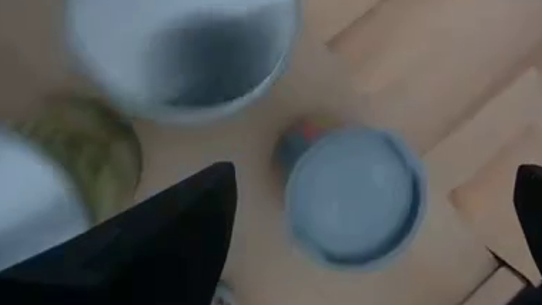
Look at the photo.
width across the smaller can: 6 cm
